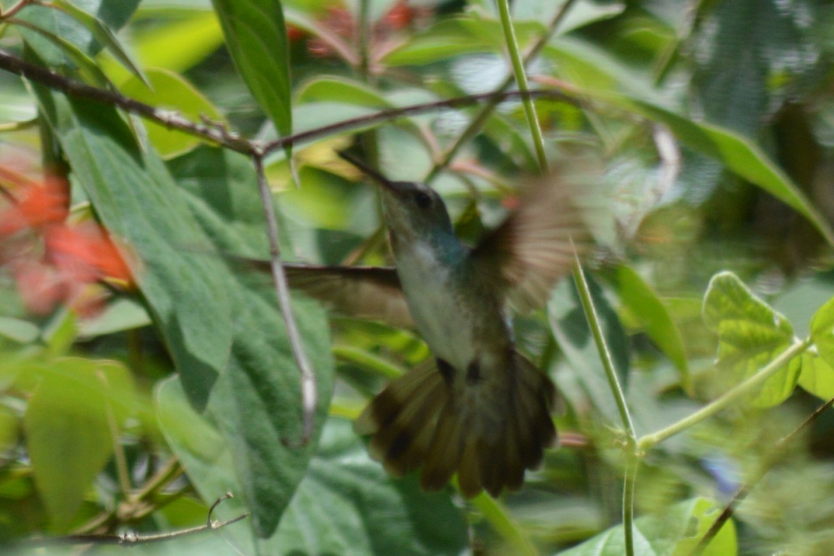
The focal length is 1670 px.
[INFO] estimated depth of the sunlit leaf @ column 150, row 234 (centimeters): 38.3
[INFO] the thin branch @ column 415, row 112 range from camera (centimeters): 35.0
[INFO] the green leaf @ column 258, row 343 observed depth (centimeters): 42.1
